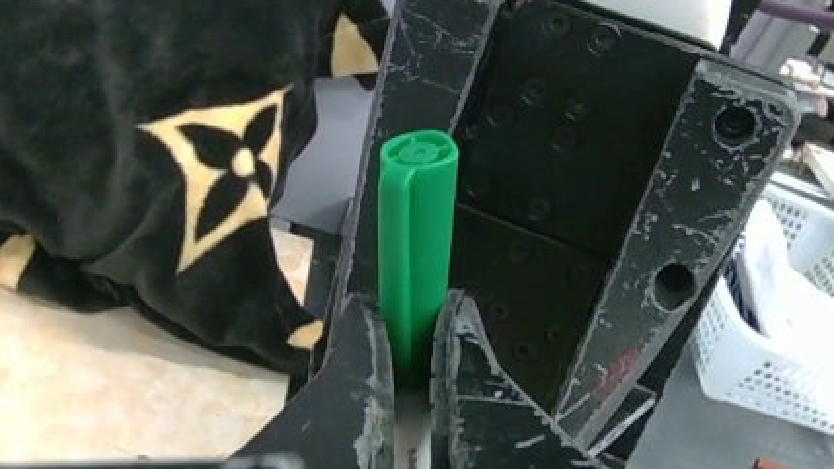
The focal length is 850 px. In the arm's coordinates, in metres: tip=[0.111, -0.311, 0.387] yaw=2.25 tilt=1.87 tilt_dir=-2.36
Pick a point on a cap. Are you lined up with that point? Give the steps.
Cap: at (416, 236)
Going straight down, the gripper lands: below the picture
Gap right in the picture: about -0.007 m
Gap up in the picture: about -0.009 m (as if seen from straight overhead; perspective puts the point's pixel above the landing spot)
Picture right, in the arm's axes = (cos(yaw), sin(yaw)) = (cos(2.25), sin(2.25)) = (-0.628, 0.778)
Picture up, in the arm's axes = (-sin(yaw), cos(yaw)) = (-0.778, -0.628)
Move = gap right * picture right + gap up * picture up = -0.007 * (-0.628, 0.778) + (-0.009) * (-0.778, -0.628) = (0.011, 0.000) m
Goal = tip + move = (0.111, -0.311) + (0.011, 0.000) = (0.122, -0.311) m
Length of the move = sqrt(0.011^2 + 0.000^2) = 0.011 m
Lined up (within 0.02 m)? 0.011 < 0.02, so yes
